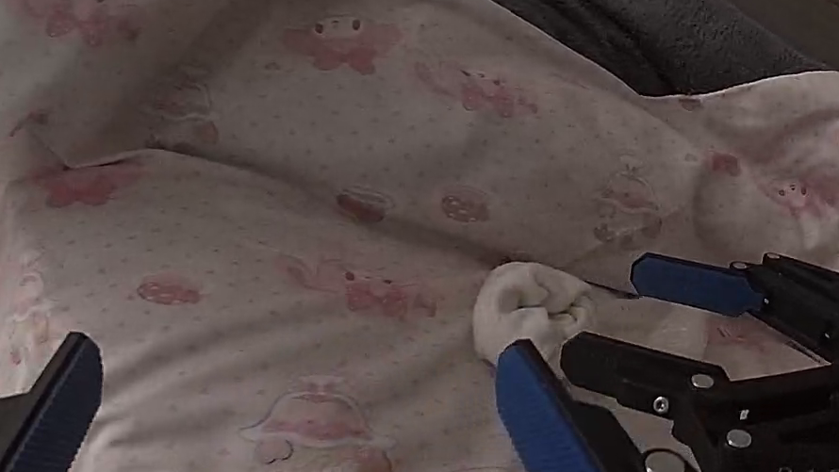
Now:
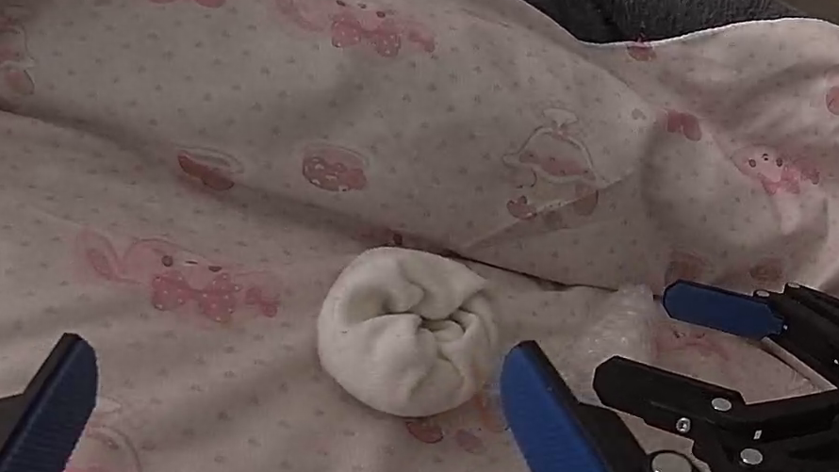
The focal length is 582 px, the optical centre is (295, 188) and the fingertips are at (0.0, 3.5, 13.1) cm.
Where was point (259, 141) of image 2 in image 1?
[408, 183]
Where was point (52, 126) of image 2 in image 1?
[231, 168]
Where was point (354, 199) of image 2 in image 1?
[480, 228]
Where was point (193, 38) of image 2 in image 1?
[354, 99]
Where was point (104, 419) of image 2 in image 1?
[336, 389]
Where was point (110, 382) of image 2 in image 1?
[330, 364]
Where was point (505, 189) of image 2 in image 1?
[592, 219]
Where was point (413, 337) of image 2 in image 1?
[547, 321]
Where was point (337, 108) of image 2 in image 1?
[468, 157]
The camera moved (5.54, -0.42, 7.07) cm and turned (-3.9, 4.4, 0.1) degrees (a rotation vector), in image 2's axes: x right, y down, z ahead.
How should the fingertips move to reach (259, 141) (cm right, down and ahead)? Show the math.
In image 1: (408, 183)
Lens distortion: small
Corrected for the turn = (408, 183) rotated by (3.9, -4.4, -0.1) degrees = (362, 143)
Parallax in x = 362 - 259 = 103 px
Pixels from centre = 362 - 295 = 67 px
Depth = (focal length × move right - pixels from centre × move ahead) / parallax = (582 × 5.54 - 67 × 7.07) / 103 = (3224.28 - 473.69) / 103 = 2750.59 / 103 = 26.7 cm
Right of the camera = (x - centre x) × depth / focal length = (259 - 295) × 26.7 / 582 = -1.7 cm
Down from the camera = (y - centre y) × depth / focal length = (141 - 188) × 26.7 / 582 = -2.2 cm
From the fingertips = (right, down, depth) - fingertips = (-1.7, -2.2, 26.7) - (0.0, 3.5, 13.1) = (-1.7, -5.7, 13.6) cm
Between the fingers? no
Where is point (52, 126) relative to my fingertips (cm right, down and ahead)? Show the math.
In image 1: (231, 168)
Lens distortion: too large to triangulate
Estimated depth ≈ 26.1 cm
Right of the camera ≈ -11.7 cm
Down from the camera ≈ -3.0 cm
From the fingertips = (right, down, depth) - fingertips = (-11.7, -3.0, 26.1) - (0.0, 3.5, 13.1) = (-11.7, -6.5, 13.0) cm
Between the fingers? no
